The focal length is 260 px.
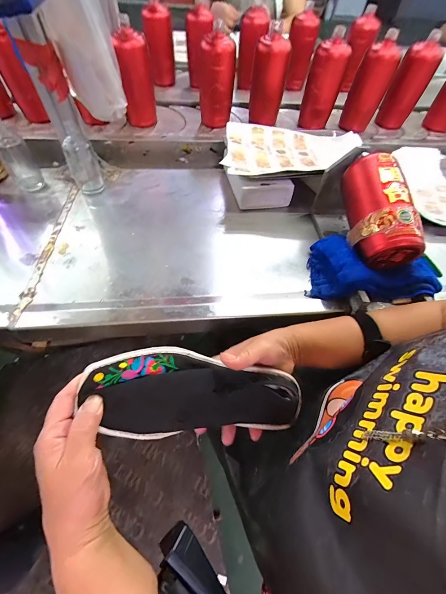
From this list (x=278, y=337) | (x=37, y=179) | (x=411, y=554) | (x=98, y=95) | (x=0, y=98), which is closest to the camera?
(x=411, y=554)

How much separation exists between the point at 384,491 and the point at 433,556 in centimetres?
3.3

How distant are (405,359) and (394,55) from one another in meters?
0.802

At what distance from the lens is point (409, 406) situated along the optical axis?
191 millimetres

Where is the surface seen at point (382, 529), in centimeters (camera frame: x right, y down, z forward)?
(9.3, 13.5, 15.0)

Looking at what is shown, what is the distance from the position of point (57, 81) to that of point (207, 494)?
3.264ft

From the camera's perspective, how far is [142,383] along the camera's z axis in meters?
0.264

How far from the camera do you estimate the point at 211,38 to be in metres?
0.556

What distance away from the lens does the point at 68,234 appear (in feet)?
1.523

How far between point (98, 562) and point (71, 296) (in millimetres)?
298

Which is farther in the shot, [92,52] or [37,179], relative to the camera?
[37,179]

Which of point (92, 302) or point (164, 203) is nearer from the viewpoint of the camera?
point (92, 302)

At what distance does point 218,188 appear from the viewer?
0.563 m

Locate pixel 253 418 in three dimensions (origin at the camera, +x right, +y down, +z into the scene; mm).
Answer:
(35, 137, 292)

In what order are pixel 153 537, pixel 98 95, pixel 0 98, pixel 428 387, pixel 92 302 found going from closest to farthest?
1. pixel 428 387
2. pixel 92 302
3. pixel 98 95
4. pixel 0 98
5. pixel 153 537

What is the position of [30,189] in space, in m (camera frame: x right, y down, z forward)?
(-0.397, -0.221, 0.532)

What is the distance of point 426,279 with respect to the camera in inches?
14.34

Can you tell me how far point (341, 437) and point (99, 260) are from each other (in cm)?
41.4

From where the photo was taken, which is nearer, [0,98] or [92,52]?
[92,52]

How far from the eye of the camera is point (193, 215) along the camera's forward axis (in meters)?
0.516

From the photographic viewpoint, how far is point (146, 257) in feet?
1.458

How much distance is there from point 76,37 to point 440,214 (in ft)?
2.316

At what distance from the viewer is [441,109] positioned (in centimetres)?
73.5
